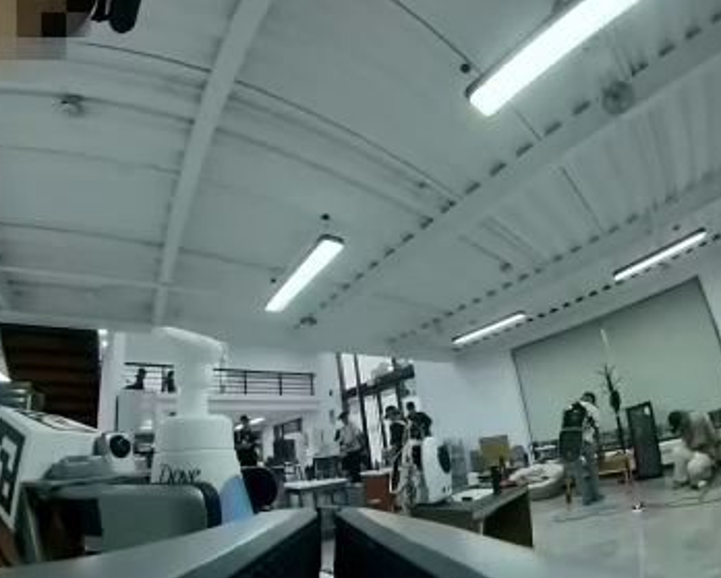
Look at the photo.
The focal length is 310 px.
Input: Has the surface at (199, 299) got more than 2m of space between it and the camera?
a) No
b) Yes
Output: b
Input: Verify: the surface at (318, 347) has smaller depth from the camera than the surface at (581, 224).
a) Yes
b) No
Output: b
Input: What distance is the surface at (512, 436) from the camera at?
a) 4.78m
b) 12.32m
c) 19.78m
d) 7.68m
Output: a
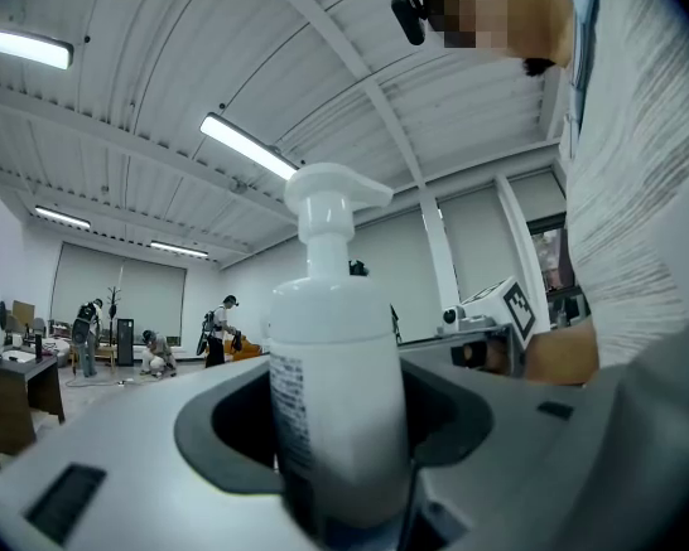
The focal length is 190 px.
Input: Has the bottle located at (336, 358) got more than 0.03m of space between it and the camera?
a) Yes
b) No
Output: a
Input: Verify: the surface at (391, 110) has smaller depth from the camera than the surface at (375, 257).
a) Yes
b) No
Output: a
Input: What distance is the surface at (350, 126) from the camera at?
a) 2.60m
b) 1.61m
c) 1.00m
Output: b
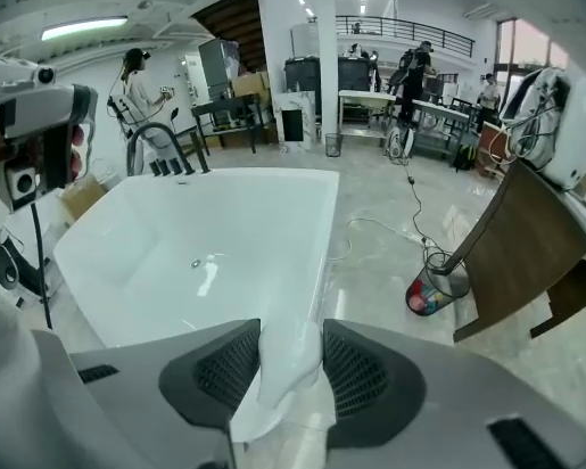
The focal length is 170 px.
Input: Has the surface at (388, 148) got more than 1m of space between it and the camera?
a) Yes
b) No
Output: a
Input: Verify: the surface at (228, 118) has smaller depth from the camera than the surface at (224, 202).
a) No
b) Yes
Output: a
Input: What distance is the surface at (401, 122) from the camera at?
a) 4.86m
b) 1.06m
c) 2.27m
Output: c
